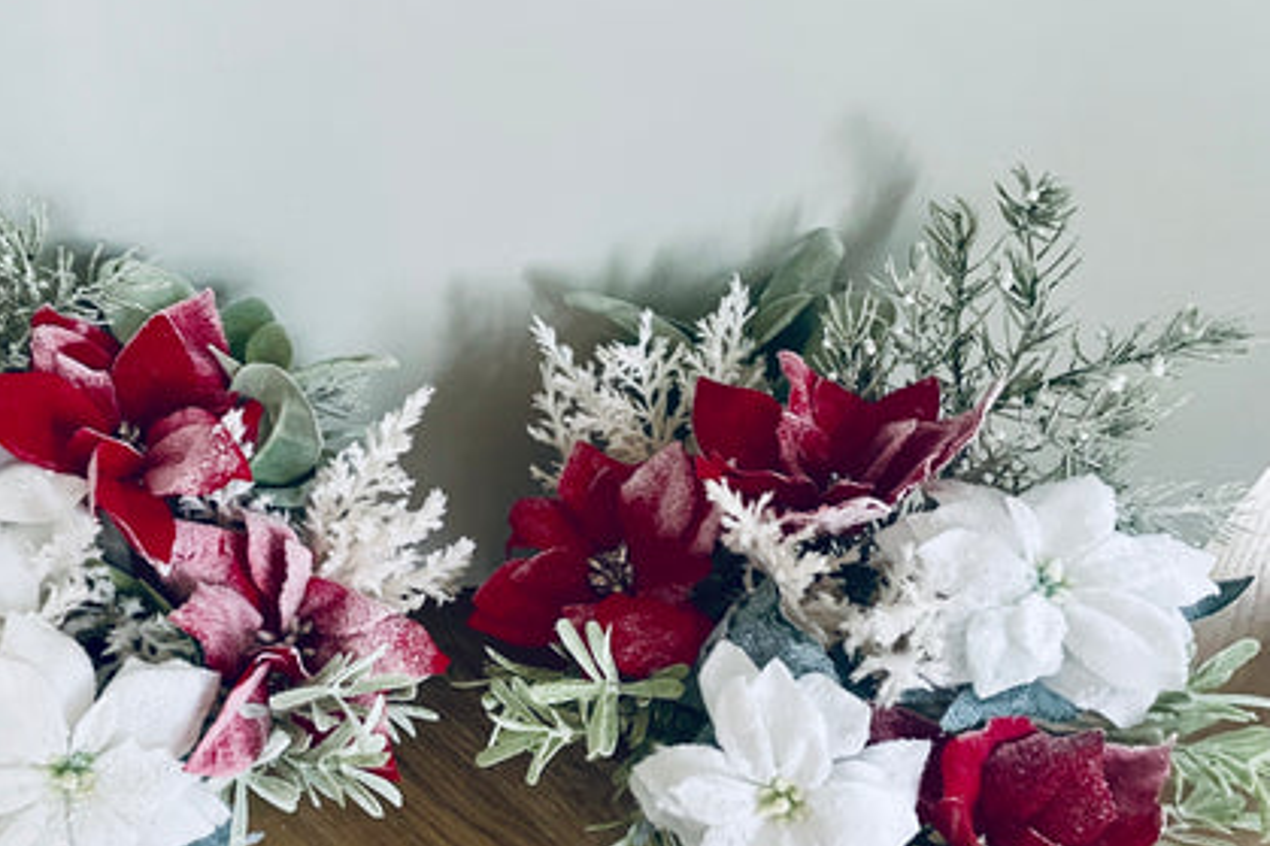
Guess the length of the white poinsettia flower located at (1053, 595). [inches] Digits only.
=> 4.6
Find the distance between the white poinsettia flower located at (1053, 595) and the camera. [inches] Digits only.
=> 25.0
